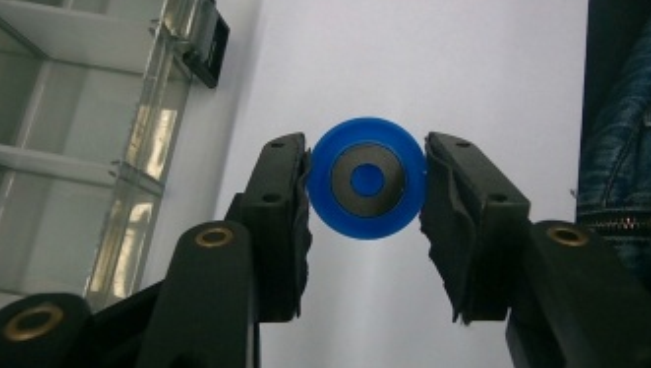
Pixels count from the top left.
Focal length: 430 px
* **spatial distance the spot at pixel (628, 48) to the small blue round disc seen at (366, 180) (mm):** 275
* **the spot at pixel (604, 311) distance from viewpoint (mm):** 55
